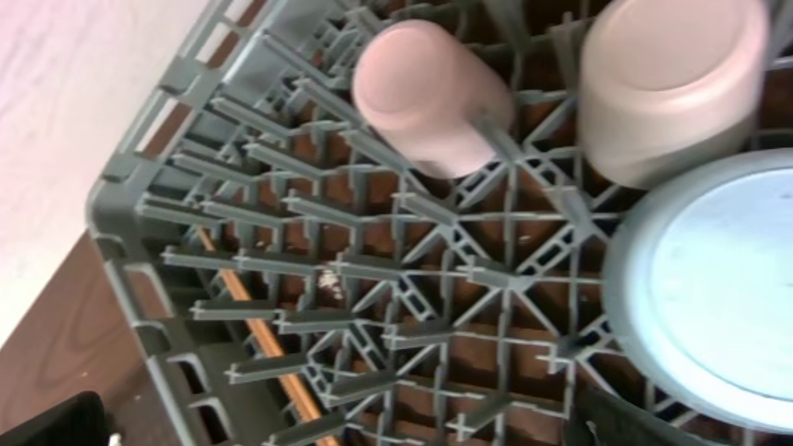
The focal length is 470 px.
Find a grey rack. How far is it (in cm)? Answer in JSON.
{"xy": [310, 165], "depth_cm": 36.6}
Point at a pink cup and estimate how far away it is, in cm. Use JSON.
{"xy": [426, 84], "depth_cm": 22.9}
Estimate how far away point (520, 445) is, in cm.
28.2
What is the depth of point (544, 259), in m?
0.280
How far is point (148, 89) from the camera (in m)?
0.482
